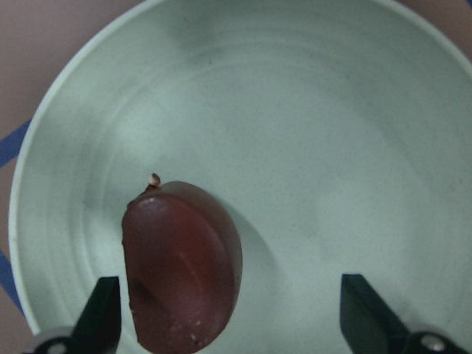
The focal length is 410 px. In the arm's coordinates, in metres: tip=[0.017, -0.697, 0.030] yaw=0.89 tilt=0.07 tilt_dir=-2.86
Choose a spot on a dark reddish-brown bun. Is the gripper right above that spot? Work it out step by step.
Dark reddish-brown bun: pixel (181, 269)
Where the gripper would land: (227, 289)
Error right in the image ≈ -0.016 m
Error up in the image ≈ 0.014 m
Image right, in the arm's axes = (cos(yaw), sin(yaw)) = (cos(0.89), sin(0.89)) = (0.629, 0.777)
Image up, in the arm's axes = (-sin(yaw), cos(yaw)) = (-0.777, 0.629)
Move = error right * image right + error up * image up = -0.016 * (0.629, 0.777) + 0.014 * (-0.777, 0.629) = (-0.021, -0.004) m
Goal = tip + move = (0.017, -0.697) + (-0.021, -0.004) = (-0.004, -0.701) m
Length of the move = sqrt((-0.021)^2 + (-0.004)^2) = 0.021 m
Lined up (within 0.02 m)? 0.021 >= 0.02, so no
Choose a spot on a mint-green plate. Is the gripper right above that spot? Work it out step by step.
Mint-green plate: pixel (308, 105)
Where the gripper would land: (227, 289)
Error right in the image ≈ 0.036 m
Error up in the image ≈ 0.072 m
Image right, in the arm's axes = (cos(yaw), sin(yaw)) = (cos(0.89), sin(0.89)) = (0.629, 0.777)
Image up, in the arm's axes = (-sin(yaw), cos(yaw)) = (-0.777, 0.629)
Move = error right * image right + error up * image up = 0.036 * (0.629, 0.777) + 0.072 * (-0.777, 0.629) = (-0.033, 0.073) m
Goal = tip + move = (0.017, -0.697) + (-0.033, 0.073) = (-0.016, -0.624) m
Length of the move = sqrt((-0.033)^2 + 0.073^2) = 0.080 m
Lined up (within 0.02 m)? 0.080 >= 0.02, so no
